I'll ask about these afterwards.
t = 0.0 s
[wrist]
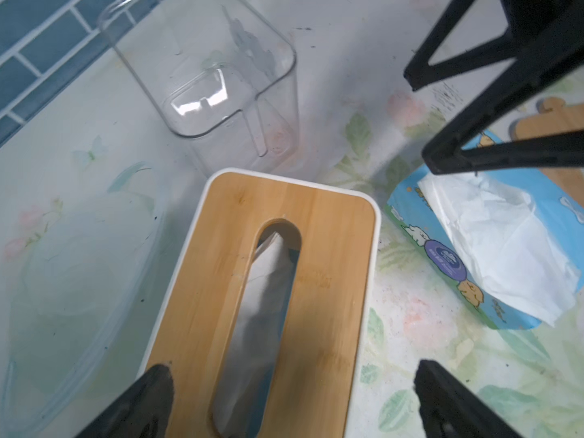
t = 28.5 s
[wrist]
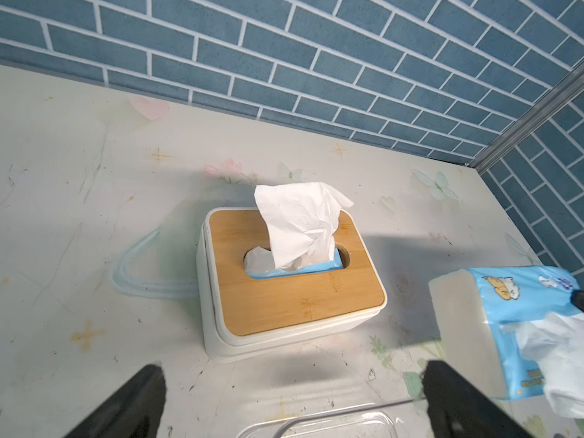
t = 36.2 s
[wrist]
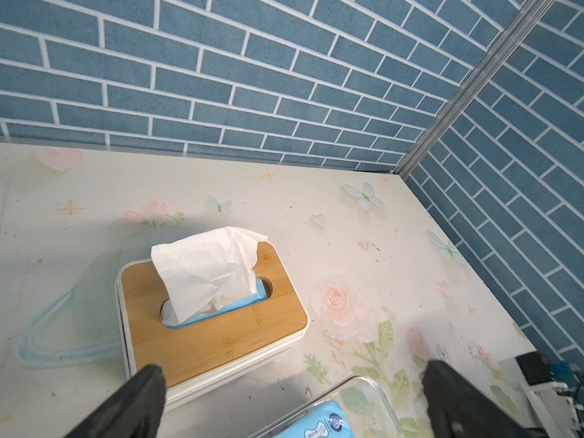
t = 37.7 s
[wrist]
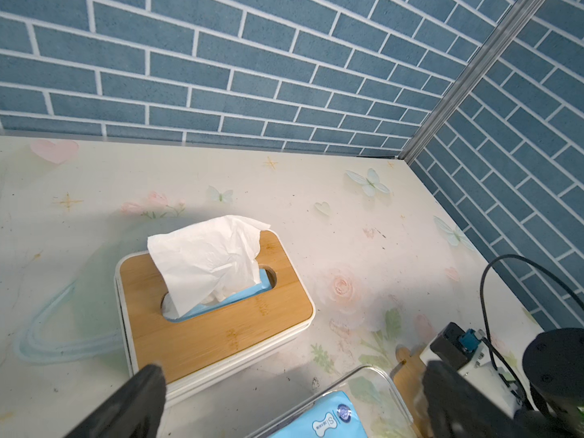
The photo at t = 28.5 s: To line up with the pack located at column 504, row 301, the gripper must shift right.
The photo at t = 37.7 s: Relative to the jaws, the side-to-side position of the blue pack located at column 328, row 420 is 3.0 centimetres to the right.
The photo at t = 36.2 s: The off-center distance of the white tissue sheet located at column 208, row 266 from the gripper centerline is 7.0 centimetres to the left.
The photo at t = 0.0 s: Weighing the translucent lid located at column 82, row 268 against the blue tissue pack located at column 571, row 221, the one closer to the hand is the blue tissue pack.
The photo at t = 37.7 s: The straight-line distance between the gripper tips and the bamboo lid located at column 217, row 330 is 17.4 centimetres.
